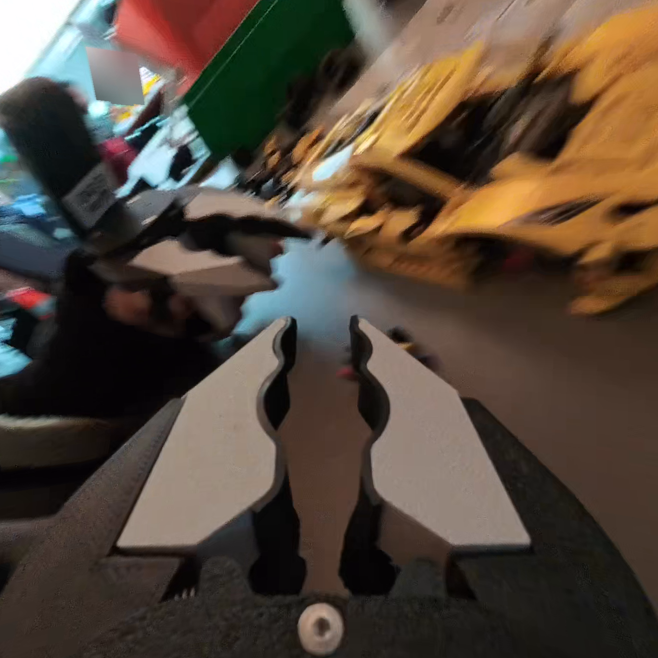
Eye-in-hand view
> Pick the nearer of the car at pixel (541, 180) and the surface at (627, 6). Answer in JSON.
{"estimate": "car at pixel (541, 180)"}
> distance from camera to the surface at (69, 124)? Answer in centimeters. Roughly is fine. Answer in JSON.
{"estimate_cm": 24}
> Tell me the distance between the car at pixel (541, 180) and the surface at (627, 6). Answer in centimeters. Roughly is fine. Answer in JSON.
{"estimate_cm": 15}
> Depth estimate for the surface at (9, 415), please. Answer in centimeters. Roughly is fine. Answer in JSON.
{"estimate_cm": 35}
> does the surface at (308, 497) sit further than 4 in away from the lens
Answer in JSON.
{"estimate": true}
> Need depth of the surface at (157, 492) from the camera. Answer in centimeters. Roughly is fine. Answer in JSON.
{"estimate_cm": 7}
